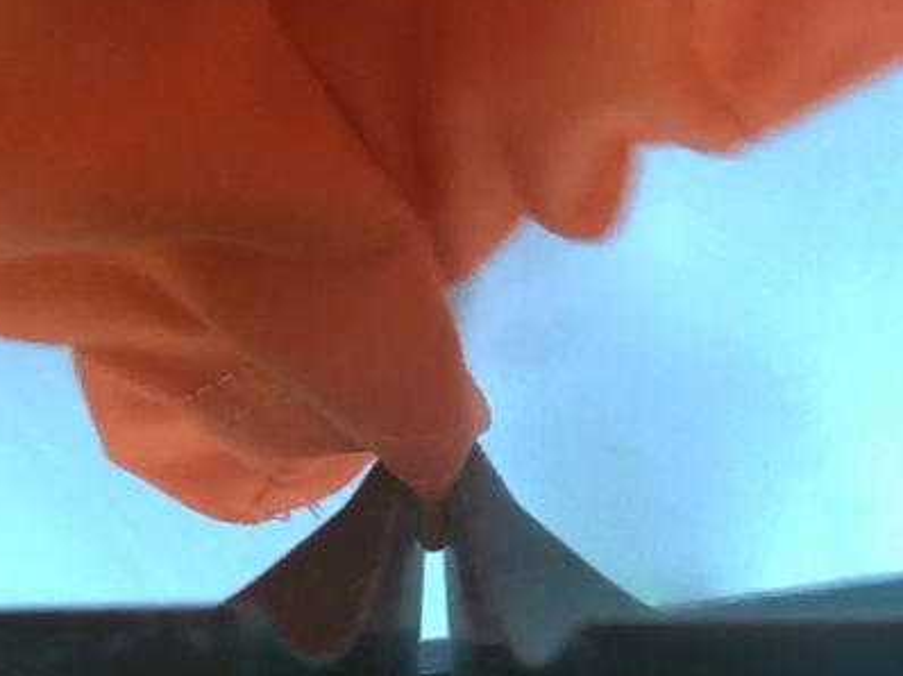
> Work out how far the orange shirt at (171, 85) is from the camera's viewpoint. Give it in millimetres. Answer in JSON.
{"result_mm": 108}
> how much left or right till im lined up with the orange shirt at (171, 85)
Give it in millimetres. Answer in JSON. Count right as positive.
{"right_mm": -31}
